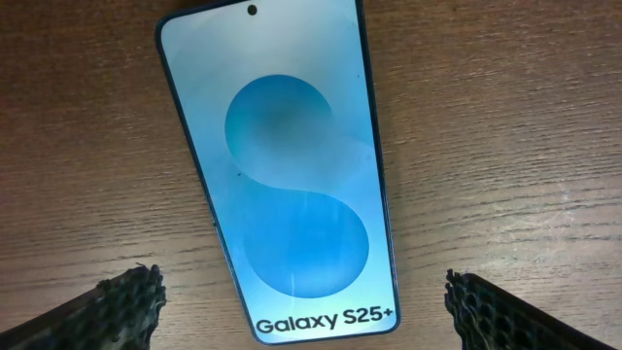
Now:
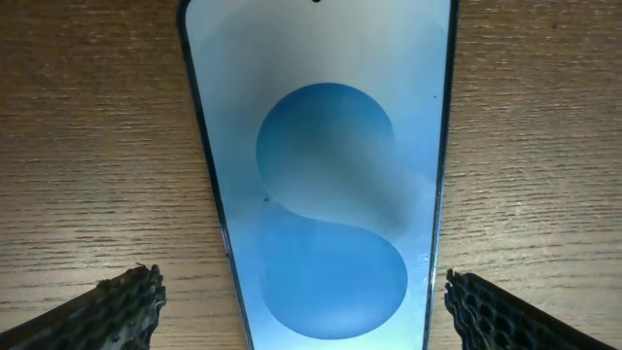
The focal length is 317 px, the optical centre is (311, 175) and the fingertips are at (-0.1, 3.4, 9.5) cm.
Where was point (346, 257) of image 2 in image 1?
[311, 219]
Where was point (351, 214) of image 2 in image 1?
[309, 181]
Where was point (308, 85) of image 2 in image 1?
[257, 78]
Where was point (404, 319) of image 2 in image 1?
[373, 272]
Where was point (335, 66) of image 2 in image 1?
[277, 62]
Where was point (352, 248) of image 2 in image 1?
[315, 211]
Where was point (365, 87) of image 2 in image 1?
[300, 74]
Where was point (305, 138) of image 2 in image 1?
[262, 121]
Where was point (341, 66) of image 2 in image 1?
[281, 61]
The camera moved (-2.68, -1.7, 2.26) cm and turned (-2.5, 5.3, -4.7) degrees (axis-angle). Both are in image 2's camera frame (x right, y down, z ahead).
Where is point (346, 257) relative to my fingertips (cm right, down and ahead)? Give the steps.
Match in image 1: (311, 219)
Lens distortion: small
With the camera's turn undone = (311, 219) rotated by (2.5, -5.3, 4.7) degrees = (279, 204)
Shift in x = 279 - 346 = -67 px
Pixels from centre = 279 - 311 = -32 px
Depth = (focal length × move right - pixels from centre × move ahead) / shift = (317 × (-2.68) - (-32) × 2.26) / (-67) = (-849.56 - (-72.32)) / (-67) = -777.24 / (-67) = 11.6 cm
Right of the camera = (x - centre x) × depth / focal length = (346 - 311) × 11.6 / 317 = 1.3 cm
Down from the camera = (y - centre y) × depth / focal length = (257 - 175) × 11.6 / 317 = 3.0 cm
From the fingertips = (right, down, depth) - fingertips = (1.3, 3.0, 11.6) - (-0.1, 3.4, 9.5) = (1.4, -0.4, 2.1) cm
Is that point where the fingertips would close? no
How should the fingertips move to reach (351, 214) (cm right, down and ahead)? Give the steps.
Match in image 1: (309, 181)
Lens distortion: small
With the camera's turn undone = (309, 181) rotated by (2.5, -5.3, 4.7) degrees = (280, 166)
Shift in x = 280 - 351 = -71 px
Pixels from centre = 280 - 311 = -31 px
Depth = (focal length × move right - pixels from centre × move ahead) / shift = (317 × (-2.68) - (-31) × 2.26) / (-71) = (-849.56 - (-70.06)) / (-71) = -779.5 / (-71) = 11.0 cm
Right of the camera = (x - centre x) × depth / focal length = (351 - 311) × 11.0 / 317 = 1.4 cm
Down from the camera = (y - centre y) × depth / focal length = (214 - 175) × 11.0 / 317 = 1.4 cm
From the fingertips = (right, down, depth) - fingertips = (1.4, 1.4, 11.0) - (-0.1, 3.4, 9.5) = (1.5, -2.0, 1.5) cm
Is that point where the fingertips would close? no
